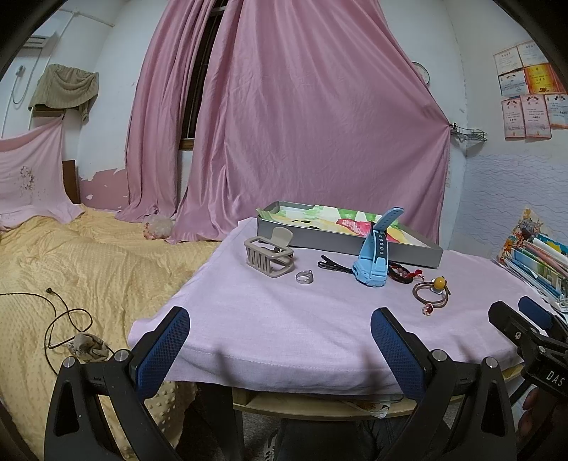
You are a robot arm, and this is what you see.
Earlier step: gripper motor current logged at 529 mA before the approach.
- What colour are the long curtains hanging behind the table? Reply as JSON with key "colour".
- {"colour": "pink"}
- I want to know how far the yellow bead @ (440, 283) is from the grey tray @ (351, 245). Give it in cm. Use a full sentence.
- The yellow bead @ (440, 283) and the grey tray @ (351, 245) sit about 15.2 cm from each other.
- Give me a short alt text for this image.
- Gripper facing a cloth-covered table with small accessories
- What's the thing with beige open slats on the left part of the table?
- It looks like a beige claw-style hair clip.
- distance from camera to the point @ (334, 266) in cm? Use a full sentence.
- The point @ (334, 266) lies at roughly 29.0 cm from the camera.
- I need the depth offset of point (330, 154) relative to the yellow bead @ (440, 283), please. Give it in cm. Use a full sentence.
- Measured from the camera, point (330, 154) sits behind the yellow bead @ (440, 283) by 85.5 cm.
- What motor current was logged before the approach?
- The gripper motor current was logged at 529 mA.
